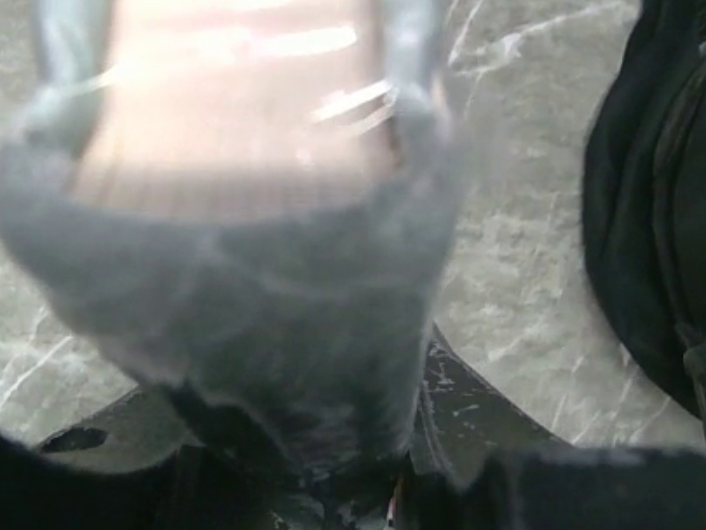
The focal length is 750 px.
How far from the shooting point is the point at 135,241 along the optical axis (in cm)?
7.0

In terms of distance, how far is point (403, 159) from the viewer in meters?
0.073

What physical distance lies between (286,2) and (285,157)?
0.053 ft

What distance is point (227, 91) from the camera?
2.89 inches

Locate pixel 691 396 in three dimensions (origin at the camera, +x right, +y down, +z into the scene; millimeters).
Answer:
(191, 74, 424)

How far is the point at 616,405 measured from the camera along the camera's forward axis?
1.423 ft

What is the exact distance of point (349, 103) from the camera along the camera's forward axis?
0.243ft

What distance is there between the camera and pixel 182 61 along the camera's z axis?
0.073 meters

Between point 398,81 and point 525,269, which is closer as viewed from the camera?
point 398,81

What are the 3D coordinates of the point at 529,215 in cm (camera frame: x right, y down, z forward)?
(9.8, -2.8, 41.6)

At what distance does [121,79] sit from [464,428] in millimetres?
50

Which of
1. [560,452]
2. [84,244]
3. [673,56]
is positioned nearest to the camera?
[560,452]

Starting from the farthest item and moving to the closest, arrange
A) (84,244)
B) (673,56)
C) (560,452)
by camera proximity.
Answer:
(673,56) > (84,244) > (560,452)

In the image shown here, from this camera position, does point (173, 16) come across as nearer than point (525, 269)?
Yes

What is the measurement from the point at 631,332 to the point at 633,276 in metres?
0.032

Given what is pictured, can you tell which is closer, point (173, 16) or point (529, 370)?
point (173, 16)

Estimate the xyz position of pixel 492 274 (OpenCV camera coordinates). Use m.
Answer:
(0.076, 0.005, 0.410)

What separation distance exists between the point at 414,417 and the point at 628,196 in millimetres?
337

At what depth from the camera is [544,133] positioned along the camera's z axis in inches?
16.47

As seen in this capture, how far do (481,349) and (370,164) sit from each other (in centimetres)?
34.8

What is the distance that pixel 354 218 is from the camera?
73 millimetres

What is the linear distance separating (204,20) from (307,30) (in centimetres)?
1.0

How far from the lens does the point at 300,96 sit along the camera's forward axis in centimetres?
7.4
